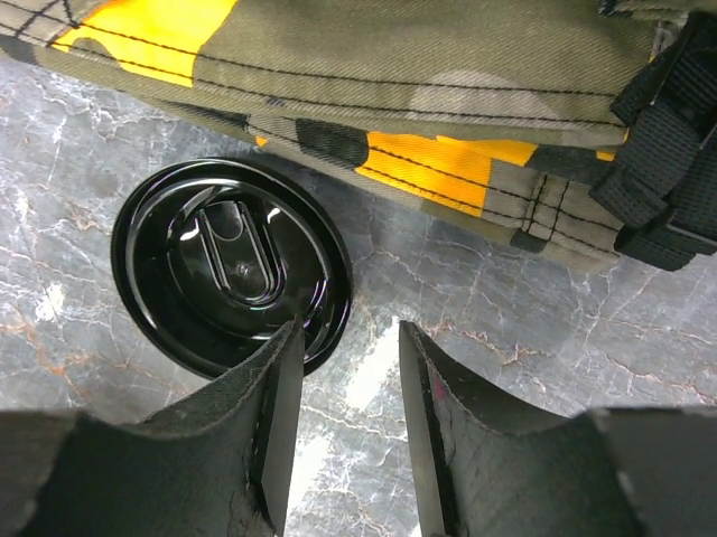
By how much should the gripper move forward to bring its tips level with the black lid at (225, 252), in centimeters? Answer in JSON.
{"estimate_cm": 3.5}

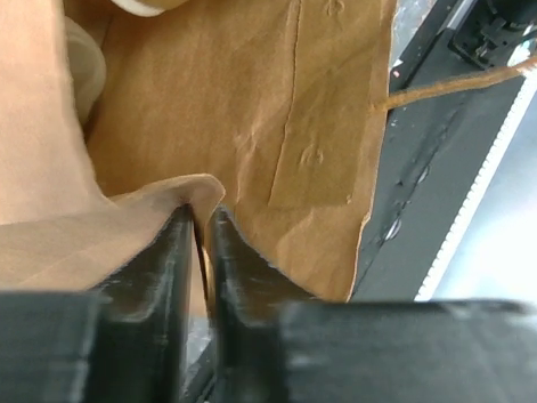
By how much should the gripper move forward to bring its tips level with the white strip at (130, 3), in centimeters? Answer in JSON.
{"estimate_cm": 12.9}

